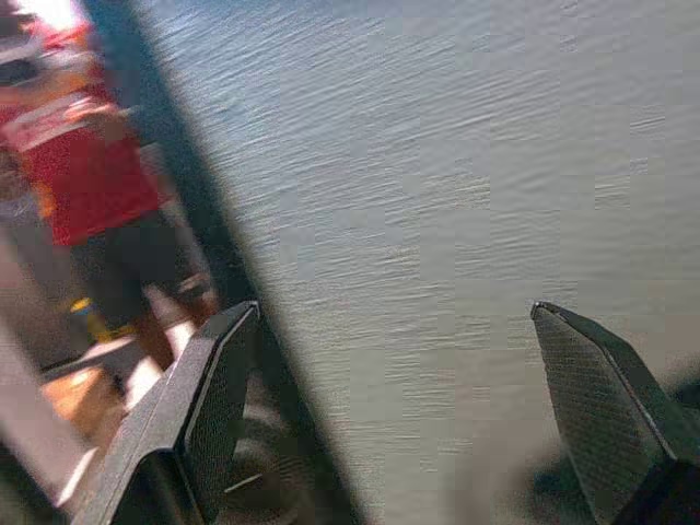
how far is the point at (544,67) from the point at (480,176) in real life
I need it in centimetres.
5.2 centimetres.
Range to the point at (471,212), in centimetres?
21.6 centimetres.
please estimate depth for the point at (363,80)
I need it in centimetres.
19.8 centimetres.
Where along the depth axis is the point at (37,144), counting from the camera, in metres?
1.180 metres.
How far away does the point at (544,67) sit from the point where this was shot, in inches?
7.5 inches.
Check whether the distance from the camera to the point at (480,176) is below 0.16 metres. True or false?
False.
